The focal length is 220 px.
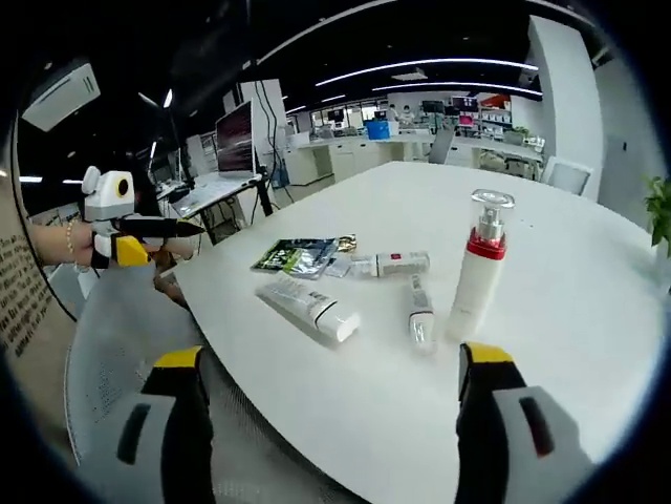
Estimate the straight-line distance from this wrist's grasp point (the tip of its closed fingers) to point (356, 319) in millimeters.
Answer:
129

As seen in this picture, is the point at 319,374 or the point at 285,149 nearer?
the point at 319,374

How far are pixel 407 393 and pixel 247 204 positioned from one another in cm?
209.8

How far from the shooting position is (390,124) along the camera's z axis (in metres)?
2.61

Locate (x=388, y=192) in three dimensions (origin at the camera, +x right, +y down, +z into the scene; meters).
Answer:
(0.177, -0.188, 0.674)

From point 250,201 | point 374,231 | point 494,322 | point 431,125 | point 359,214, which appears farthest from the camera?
point 431,125

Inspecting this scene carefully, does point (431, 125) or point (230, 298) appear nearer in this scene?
point (230, 298)

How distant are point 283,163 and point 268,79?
2299mm

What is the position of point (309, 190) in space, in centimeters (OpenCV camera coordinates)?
(-37.0, -97.2, 341.8)

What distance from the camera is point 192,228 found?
0.904 feet

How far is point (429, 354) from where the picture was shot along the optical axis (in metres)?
0.21

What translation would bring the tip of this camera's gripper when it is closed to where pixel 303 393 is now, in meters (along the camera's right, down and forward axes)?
(-0.042, 0.093, 0.068)

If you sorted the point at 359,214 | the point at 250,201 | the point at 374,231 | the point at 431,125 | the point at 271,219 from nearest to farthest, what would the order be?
the point at 374,231 < the point at 359,214 < the point at 271,219 < the point at 250,201 < the point at 431,125

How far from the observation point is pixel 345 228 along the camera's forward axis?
502 mm

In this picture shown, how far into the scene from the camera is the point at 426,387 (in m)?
0.18

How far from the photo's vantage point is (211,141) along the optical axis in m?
4.42

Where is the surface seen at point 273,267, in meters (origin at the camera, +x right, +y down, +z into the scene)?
(-0.114, 0.030, 0.409)

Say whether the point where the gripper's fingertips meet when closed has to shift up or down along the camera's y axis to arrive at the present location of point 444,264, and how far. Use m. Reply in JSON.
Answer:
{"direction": "up", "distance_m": 0.034}

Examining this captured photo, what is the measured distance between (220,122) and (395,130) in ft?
9.22

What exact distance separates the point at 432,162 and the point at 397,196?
1.61 metres

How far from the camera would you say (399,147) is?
9.006 feet

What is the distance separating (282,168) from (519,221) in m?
3.97

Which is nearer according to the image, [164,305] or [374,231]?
[164,305]

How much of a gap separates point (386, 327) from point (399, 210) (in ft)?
1.19

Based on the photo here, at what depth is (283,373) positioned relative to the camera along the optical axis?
0.22 meters

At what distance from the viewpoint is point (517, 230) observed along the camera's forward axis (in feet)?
1.22

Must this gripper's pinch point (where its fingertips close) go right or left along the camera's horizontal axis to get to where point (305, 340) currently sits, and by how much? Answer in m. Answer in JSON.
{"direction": "left", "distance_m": 0.045}
